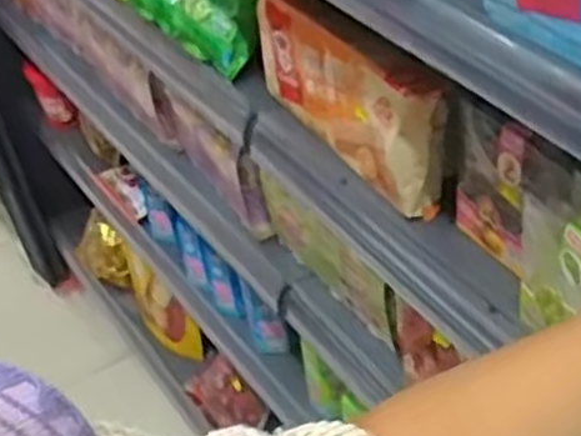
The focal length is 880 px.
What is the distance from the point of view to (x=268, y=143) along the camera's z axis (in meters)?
0.89

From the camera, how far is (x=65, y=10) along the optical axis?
136.9 centimetres

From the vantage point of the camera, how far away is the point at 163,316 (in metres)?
1.66

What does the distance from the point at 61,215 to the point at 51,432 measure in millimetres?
1832

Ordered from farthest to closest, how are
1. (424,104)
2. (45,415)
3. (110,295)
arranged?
(110,295) > (424,104) > (45,415)

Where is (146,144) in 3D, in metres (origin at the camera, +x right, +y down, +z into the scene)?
(-0.203, -0.104, 1.338)

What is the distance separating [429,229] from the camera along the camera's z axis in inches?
30.06

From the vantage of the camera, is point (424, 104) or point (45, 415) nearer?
point (45, 415)

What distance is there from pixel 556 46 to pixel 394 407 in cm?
22.9

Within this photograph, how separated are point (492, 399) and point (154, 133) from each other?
39.11 inches

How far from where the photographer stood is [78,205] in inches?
76.49

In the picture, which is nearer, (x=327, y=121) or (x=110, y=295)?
(x=327, y=121)

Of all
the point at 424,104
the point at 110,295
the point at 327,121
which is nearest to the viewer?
the point at 424,104

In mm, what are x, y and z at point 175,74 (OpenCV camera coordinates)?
(-130, -165, 1078)

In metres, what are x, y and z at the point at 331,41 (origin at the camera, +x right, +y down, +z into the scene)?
(0.036, -0.148, 0.766)

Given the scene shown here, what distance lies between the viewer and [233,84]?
95.1 centimetres

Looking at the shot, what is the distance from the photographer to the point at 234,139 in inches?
39.56

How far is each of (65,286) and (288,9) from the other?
1.33 metres

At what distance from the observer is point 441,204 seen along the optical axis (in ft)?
2.44

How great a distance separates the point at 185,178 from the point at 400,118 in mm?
613

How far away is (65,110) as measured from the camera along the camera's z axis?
1750 mm

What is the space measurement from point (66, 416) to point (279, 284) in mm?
849
